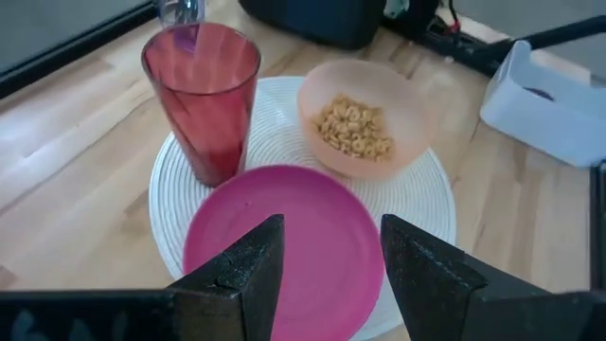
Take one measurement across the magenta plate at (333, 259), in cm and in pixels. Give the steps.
Physical size ≈ 19.3 cm
Edge pixels: (215, 190), (370, 312)
Apparent size = sqrt((370 - 215)^2 + (312 - 190)^2) = 197 px
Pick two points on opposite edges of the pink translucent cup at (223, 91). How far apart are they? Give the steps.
Physical size ≈ 8.1 cm
Edge pixels: (168, 118), (257, 76)
Apparent size = sqrt((257 - 168)^2 + (118 - 76)^2) = 98 px
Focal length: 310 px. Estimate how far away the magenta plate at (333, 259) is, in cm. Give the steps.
Depth = focal length * physical size / apparent size = 310 * 19.3 / 197 = 30.4 cm
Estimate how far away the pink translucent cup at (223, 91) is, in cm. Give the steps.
Depth = focal length * physical size / apparent size = 310 * 8.1 / 98 = 25.6 cm
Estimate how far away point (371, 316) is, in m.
0.302
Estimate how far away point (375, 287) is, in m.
0.294
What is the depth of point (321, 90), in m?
0.412
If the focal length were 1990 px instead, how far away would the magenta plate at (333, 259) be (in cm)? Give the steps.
Depth = focal length * physical size / apparent size = 1990 * 19.3 / 197 = 195.0 cm
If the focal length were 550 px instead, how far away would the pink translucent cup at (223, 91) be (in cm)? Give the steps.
Depth = focal length * physical size / apparent size = 550 * 8.1 / 98 = 45.5 cm
